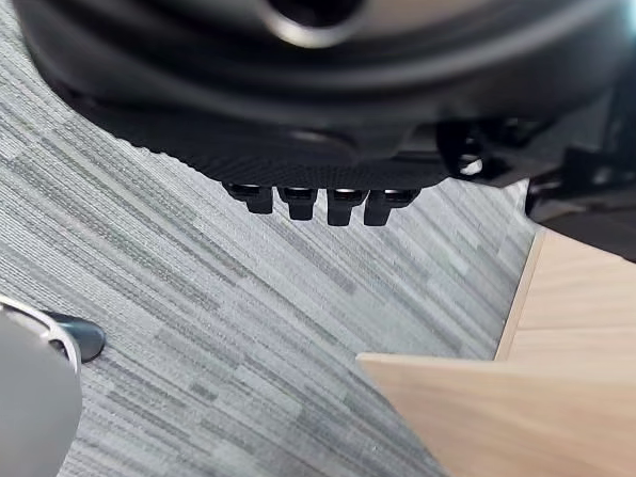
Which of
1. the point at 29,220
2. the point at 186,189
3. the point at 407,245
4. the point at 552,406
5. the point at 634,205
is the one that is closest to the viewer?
the point at 634,205

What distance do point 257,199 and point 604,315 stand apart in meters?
0.932

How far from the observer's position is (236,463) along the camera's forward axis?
1.781ft

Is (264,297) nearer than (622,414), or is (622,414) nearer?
(622,414)

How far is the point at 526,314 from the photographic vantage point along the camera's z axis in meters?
0.894

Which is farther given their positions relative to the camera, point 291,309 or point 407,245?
point 407,245

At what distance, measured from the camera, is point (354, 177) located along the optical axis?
0.274 ft

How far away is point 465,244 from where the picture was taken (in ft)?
3.048

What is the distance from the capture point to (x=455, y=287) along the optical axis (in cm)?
87.1

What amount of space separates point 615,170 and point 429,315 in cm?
83.0

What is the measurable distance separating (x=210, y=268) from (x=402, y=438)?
568 millimetres

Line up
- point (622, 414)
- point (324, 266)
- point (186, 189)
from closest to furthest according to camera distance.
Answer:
point (622, 414) < point (186, 189) < point (324, 266)

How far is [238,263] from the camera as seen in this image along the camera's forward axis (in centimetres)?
62.4

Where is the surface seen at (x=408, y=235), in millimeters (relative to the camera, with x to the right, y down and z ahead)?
(237, -8, 836)

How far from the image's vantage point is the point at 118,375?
50.1 centimetres

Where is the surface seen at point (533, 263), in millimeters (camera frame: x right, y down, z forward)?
(693, 80, 1011)

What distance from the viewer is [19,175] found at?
50.3 centimetres

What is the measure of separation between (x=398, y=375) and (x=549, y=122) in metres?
0.557

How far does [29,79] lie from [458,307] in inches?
40.08

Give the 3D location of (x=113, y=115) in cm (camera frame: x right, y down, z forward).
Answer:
(-3.2, -1.9, 5.2)

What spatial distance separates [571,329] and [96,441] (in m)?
1.006

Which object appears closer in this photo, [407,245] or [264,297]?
[264,297]

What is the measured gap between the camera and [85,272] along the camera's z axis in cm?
51.3
